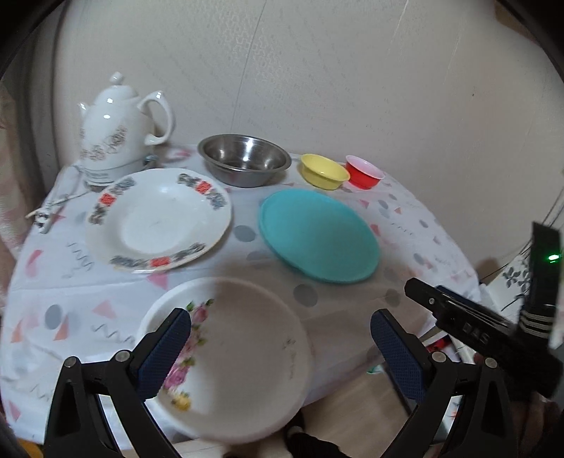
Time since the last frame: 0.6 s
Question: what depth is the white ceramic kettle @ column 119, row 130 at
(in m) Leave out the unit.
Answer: 0.224

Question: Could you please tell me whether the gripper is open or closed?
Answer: The gripper is open.

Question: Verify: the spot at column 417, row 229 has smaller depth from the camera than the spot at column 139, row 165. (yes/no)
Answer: no

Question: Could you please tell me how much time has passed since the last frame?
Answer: 0.6 s

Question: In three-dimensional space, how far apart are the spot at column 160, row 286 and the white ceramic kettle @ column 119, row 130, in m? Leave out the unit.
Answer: 0.252

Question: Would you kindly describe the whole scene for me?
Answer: A table with a patterned white cloth stands against a pale wall and holds an assortment of dishes, including floral-decorated white ones, a teal one, a metal bowl and small yellow and red bowls. A white ceramic kettle with a decorative pattern sits at the back left. Black gripper parts are visible in the foreground.

